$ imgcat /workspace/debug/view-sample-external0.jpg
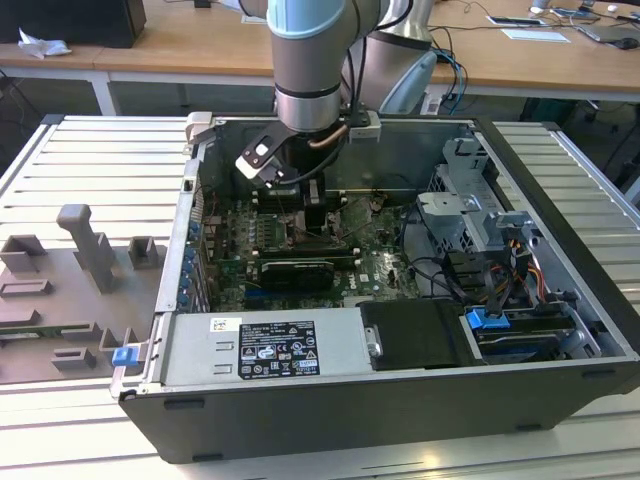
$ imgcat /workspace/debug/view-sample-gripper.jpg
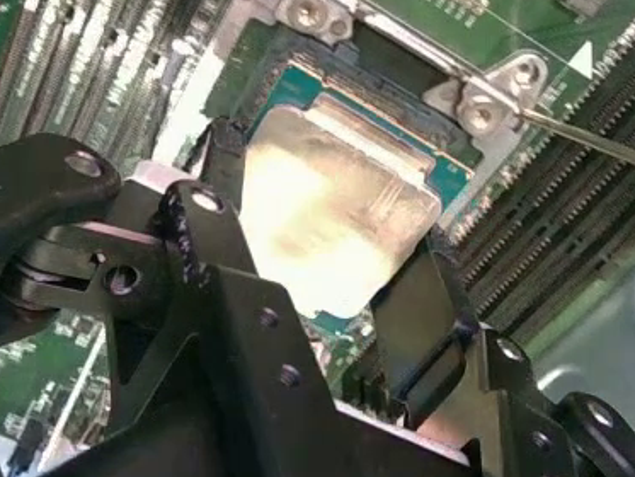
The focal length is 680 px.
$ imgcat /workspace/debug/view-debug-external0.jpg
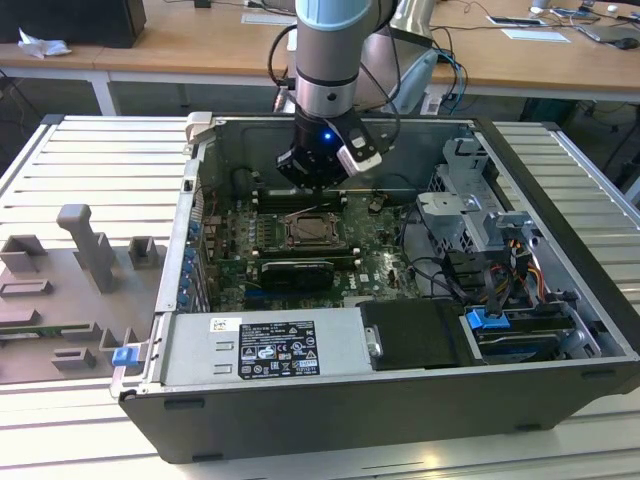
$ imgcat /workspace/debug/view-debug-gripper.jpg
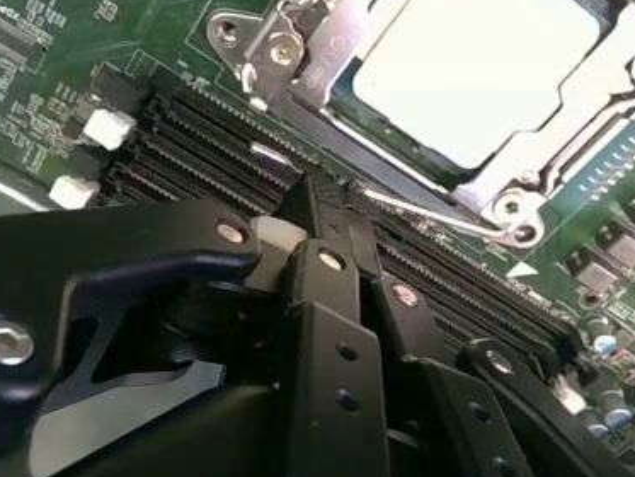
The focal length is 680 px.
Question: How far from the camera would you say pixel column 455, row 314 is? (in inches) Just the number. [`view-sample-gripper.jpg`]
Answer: 5.0

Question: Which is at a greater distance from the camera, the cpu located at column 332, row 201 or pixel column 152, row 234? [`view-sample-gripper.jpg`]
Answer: cpu located at column 332, row 201

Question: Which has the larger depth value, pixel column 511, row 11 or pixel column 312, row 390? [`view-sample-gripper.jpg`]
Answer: pixel column 511, row 11

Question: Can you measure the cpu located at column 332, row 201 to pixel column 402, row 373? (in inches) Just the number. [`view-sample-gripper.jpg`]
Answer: 1.5

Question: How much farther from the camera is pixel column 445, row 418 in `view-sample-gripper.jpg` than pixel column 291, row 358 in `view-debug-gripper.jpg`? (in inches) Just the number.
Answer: 1.0

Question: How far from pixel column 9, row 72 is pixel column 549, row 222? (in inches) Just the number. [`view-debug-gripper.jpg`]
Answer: 5.6

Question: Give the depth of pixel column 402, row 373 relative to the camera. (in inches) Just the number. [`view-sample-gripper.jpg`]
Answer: 5.2

